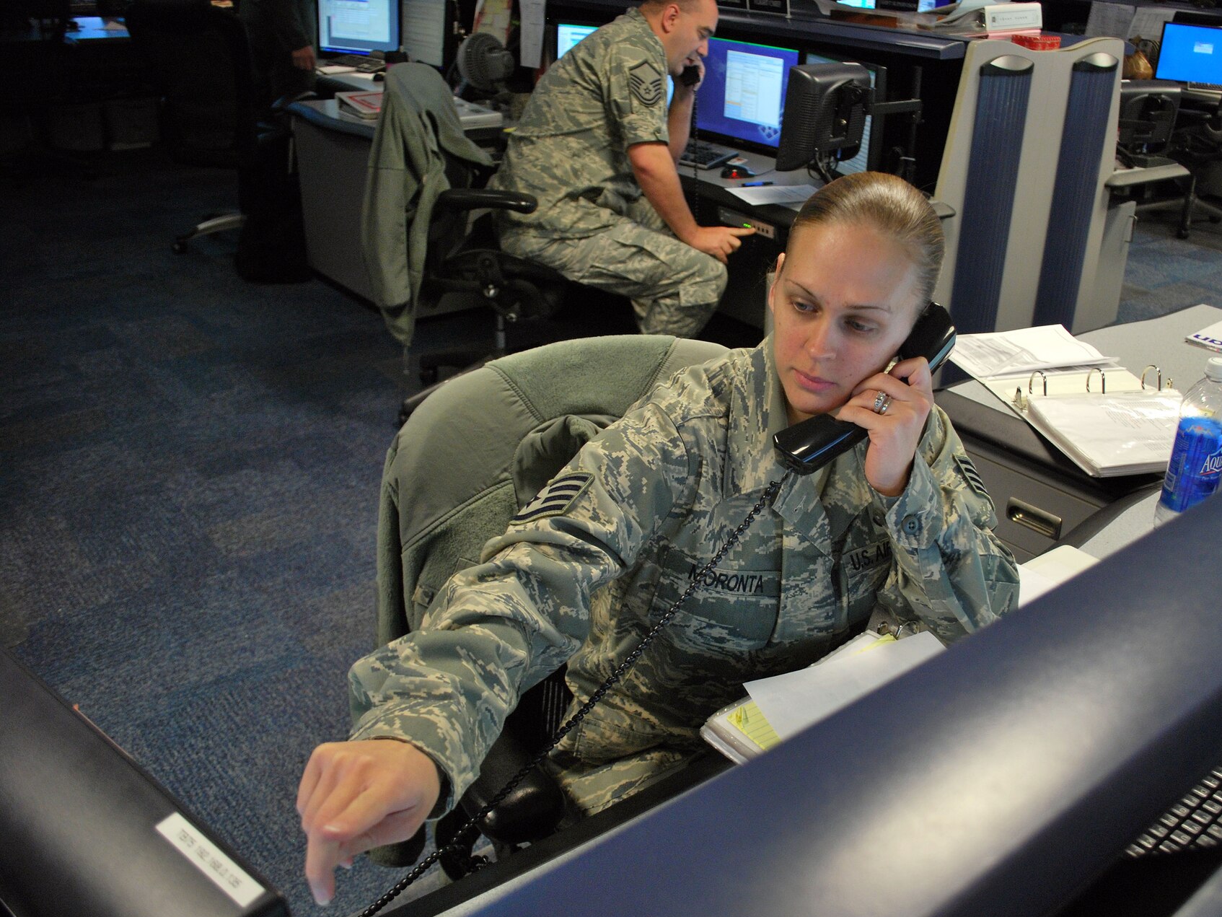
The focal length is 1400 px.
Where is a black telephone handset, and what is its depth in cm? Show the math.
Location: (845, 436)
Edge pixels: (786, 467), (951, 320)
Apparent size = sqrt((951 - 786)^2 + (467 - 320)^2) = 221 px
True size: about 22.5 cm
Distance from the camera = focal length * true size / apparent size = 1400 * 22.5 / 221 = 142.5 cm
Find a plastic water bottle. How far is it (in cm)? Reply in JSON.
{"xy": [1199, 441], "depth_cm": 174.1}
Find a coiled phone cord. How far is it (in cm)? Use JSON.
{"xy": [561, 731], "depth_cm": 136.2}
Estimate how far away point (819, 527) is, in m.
1.511
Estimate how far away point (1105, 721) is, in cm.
60.1
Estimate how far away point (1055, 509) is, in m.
1.983
